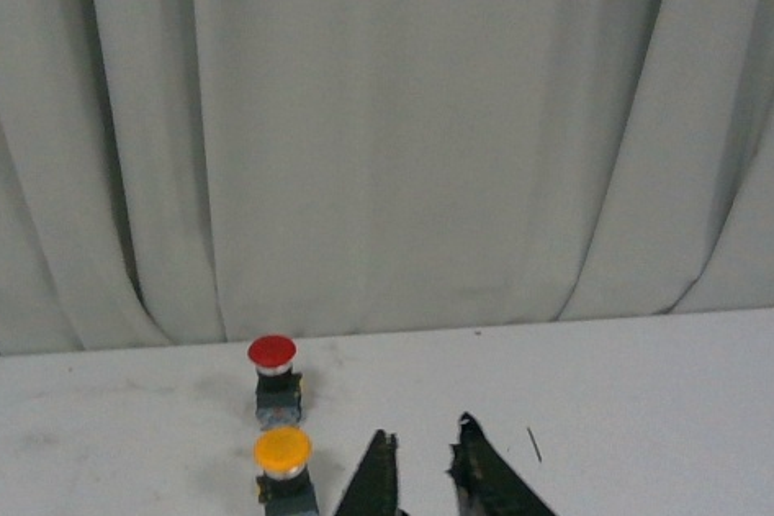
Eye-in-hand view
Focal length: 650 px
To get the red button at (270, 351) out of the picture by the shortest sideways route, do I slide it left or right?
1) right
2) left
2)
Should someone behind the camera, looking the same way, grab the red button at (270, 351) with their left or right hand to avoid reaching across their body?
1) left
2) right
1)
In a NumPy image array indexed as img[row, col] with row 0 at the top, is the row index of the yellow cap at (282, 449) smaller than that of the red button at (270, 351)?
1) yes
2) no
2)
